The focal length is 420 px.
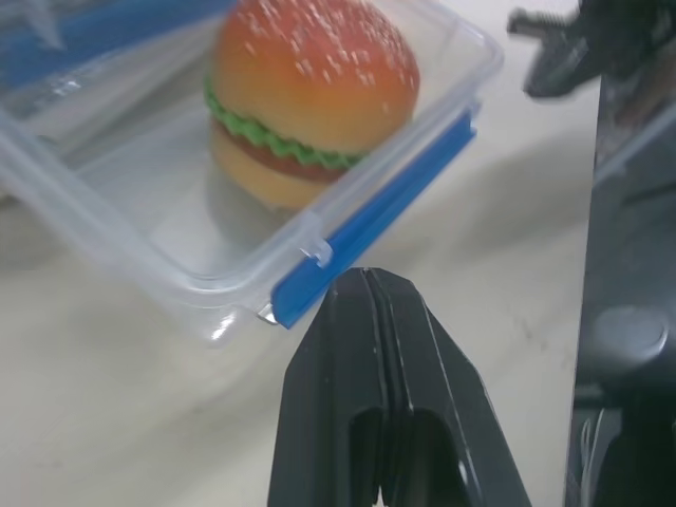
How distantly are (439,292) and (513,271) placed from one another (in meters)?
0.048

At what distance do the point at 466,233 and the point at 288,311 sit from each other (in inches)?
4.52

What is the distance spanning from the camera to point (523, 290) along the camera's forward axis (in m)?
0.216

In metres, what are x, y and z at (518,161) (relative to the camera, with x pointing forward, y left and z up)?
(0.261, -0.113, 0.059)

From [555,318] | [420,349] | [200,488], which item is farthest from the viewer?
[555,318]

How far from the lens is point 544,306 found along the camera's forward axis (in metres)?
0.214

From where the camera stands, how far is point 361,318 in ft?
0.230

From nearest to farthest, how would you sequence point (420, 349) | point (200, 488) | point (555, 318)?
point (420, 349), point (200, 488), point (555, 318)

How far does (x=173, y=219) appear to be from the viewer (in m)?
0.196

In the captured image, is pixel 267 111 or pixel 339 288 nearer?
pixel 339 288

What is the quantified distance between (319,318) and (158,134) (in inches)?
7.02

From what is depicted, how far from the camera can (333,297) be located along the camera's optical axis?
75mm

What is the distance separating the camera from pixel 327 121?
0.164 metres

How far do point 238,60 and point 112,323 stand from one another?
0.386 ft

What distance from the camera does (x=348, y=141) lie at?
0.561ft

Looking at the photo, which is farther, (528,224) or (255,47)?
(528,224)

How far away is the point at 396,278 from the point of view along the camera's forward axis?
0.085m

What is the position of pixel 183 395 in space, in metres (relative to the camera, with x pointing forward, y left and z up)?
(0.161, 0.060, -0.055)

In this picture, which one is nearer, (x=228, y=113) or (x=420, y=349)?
(x=420, y=349)

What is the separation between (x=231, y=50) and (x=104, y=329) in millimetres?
123

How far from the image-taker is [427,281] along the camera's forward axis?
0.672 ft

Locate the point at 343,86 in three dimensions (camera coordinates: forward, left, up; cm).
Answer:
(16.1, -0.2, 6.6)

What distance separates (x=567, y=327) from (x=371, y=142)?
137 mm
